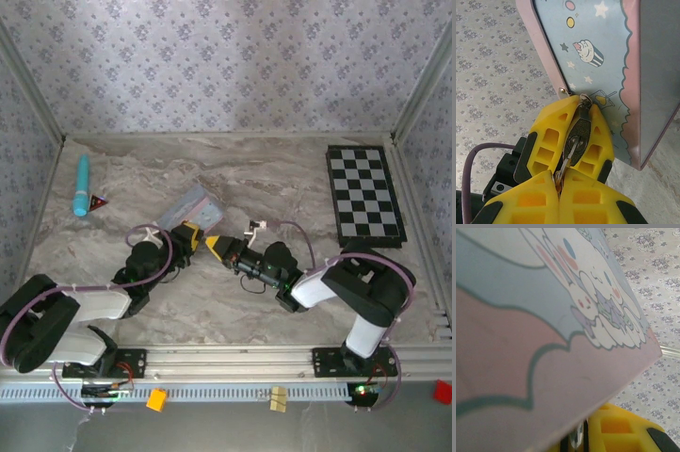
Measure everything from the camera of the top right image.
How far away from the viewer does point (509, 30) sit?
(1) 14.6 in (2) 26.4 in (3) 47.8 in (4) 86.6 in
(2)
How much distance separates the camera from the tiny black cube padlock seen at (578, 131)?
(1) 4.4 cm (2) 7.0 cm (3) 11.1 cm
(3)
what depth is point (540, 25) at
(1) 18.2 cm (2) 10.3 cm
(2)
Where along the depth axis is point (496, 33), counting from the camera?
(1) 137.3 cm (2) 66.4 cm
(2)
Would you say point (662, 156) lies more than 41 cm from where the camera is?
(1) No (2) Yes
(1)
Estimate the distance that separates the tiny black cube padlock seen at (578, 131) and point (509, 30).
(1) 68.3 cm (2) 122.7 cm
(1)
